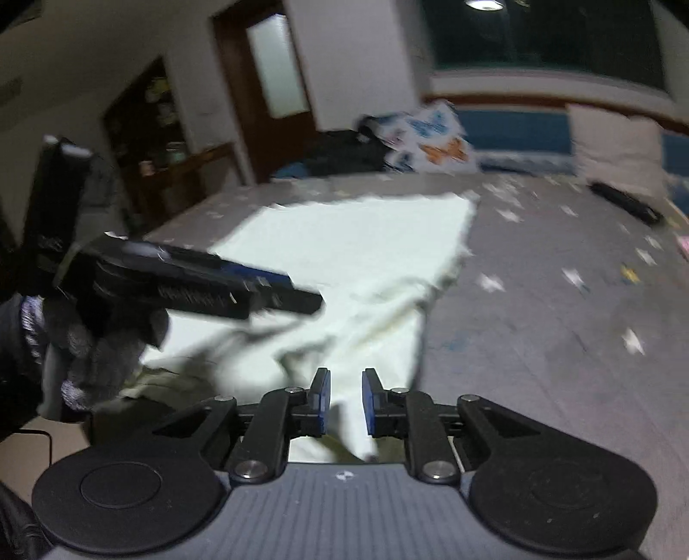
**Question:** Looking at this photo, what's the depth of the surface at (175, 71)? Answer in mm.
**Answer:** 2348 mm

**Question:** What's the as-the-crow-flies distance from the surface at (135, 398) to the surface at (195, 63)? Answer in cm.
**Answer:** 330.5 cm

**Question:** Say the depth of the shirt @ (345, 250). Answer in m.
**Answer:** 0.387 m

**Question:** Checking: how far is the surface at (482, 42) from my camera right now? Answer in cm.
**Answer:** 174.4 cm

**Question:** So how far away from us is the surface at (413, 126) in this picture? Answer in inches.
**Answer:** 61.7 in

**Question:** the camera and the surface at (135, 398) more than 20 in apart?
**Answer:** no

